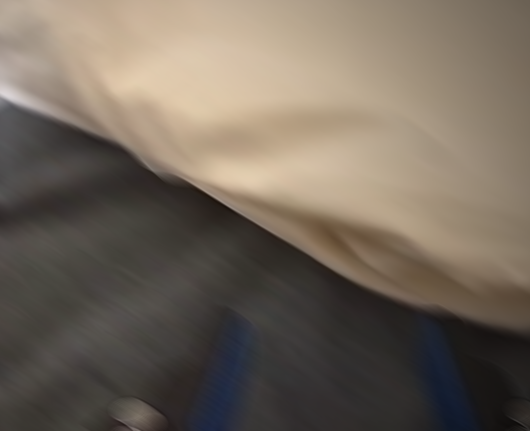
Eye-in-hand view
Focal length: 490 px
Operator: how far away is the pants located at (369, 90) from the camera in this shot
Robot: 6.3 inches
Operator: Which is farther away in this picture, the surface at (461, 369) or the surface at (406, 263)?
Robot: the surface at (406, 263)
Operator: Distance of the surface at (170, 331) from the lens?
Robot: 6.0 inches
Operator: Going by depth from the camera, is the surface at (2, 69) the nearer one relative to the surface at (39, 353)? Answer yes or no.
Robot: no
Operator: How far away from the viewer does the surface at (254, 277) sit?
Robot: 6.2 inches
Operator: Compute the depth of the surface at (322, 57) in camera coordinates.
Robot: 6.7 inches
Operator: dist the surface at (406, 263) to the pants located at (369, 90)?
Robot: 2.4 inches
